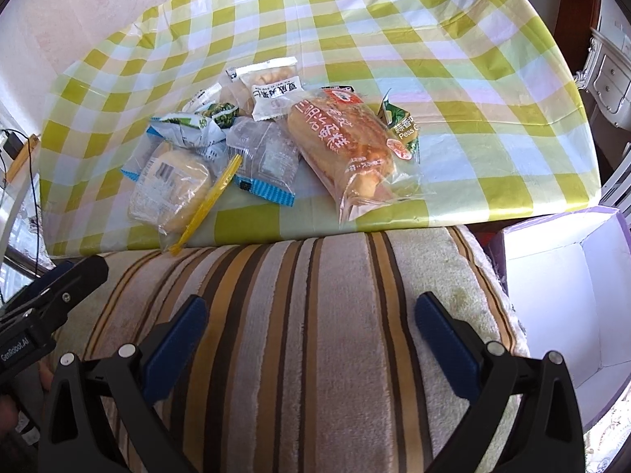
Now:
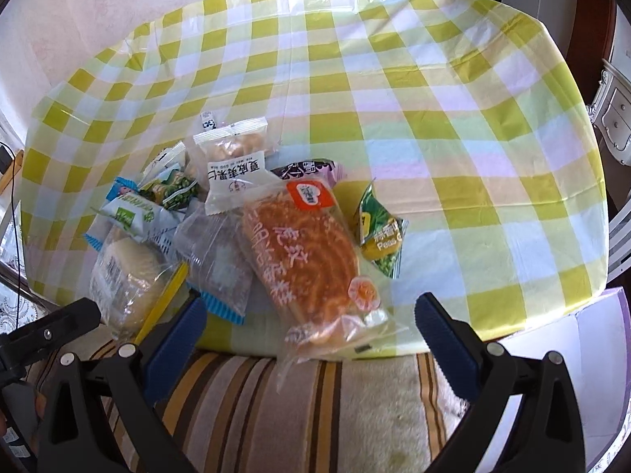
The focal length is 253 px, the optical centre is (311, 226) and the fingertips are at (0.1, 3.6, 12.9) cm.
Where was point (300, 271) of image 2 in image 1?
[348, 132]
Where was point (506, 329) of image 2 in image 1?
[517, 210]
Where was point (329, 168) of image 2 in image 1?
[351, 90]
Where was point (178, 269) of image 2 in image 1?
[231, 162]
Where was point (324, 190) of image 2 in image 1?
[353, 95]
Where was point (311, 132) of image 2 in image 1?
[328, 75]
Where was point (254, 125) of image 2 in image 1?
[286, 61]
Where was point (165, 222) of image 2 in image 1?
[213, 134]
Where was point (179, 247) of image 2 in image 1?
[233, 144]
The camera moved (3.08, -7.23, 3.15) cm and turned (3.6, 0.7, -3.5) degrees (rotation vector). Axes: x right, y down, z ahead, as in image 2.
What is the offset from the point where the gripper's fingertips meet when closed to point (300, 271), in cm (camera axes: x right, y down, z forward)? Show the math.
In image 1: (348, 132)
Lens distortion: small
Corrected for the turn = (348, 132) rotated by (-3.6, -0.7, 3.5) degrees = (349, 152)
Shift in y = 152 - 271 = -119 px
Pixels from centre = 152 - 226 = -74 px
Depth = (focal length · move down - pixels from centre · move ahead) / shift = (253 · (-7.23) - (-74) · 3.15) / (-119) = (-1829.19 - (-233.1)) / (-119) = -1596.09 / (-119) = 13.4 cm
Right of the camera = (x - centre x) · depth / focal length = (300 - 311) · 13.4 / 253 = -0.6 cm
Down from the camera = (y - centre y) · depth / focal length = (271 - 226) · 13.4 / 253 = 2.4 cm
From the fingertips = (right, down, depth) - fingertips = (-0.6, 2.4, 13.4) - (0.1, 3.6, 12.9) = (-0.7, -1.2, 0.5) cm
Would the fingertips close on that exact spot? maybe
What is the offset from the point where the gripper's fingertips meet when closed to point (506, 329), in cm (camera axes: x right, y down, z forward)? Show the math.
In image 1: (517, 210)
Lens distortion: too large to triangulate
Depth ≈ 13.8 cm
Right of the camera ≈ 15.0 cm
Down from the camera ≈ 7.9 cm
From the fingertips = (right, down, depth) - fingertips = (15.0, 7.9, 13.8) - (0.1, 3.6, 12.9) = (14.9, 4.3, 0.9) cm
Would the fingertips close on that exact spot? no
